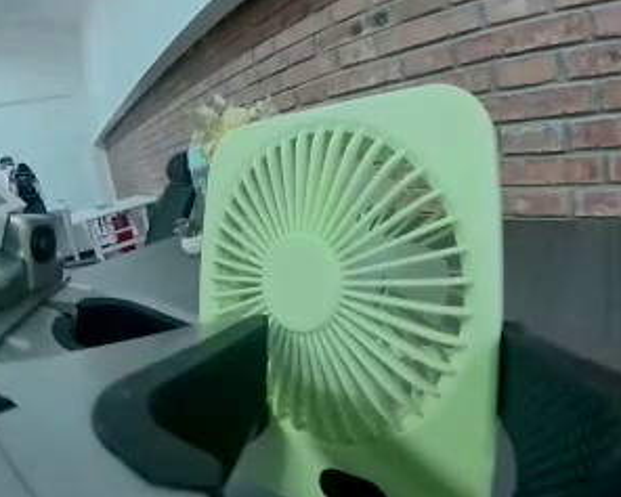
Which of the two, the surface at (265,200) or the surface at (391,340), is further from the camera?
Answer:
The surface at (265,200).
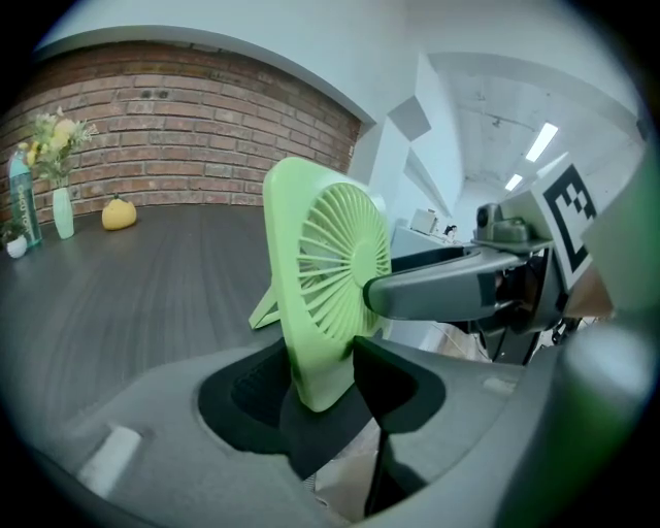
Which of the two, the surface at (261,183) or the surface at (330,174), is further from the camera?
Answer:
The surface at (261,183).
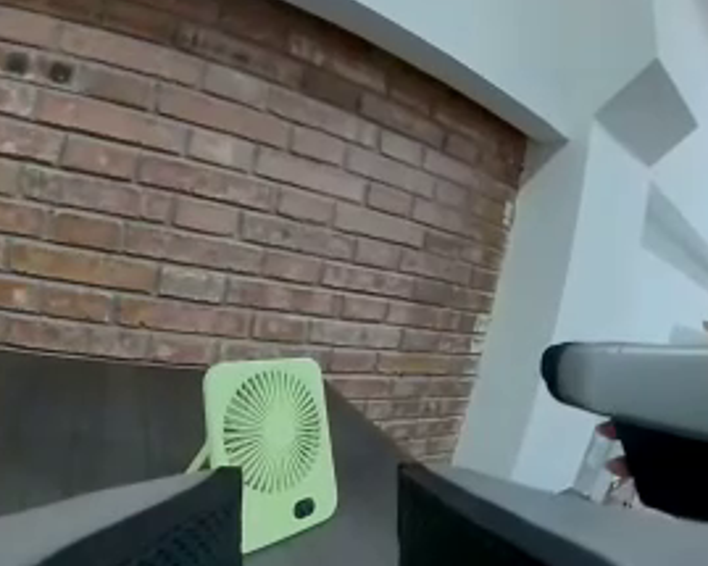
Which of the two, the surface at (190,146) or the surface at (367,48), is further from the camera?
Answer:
The surface at (367,48).
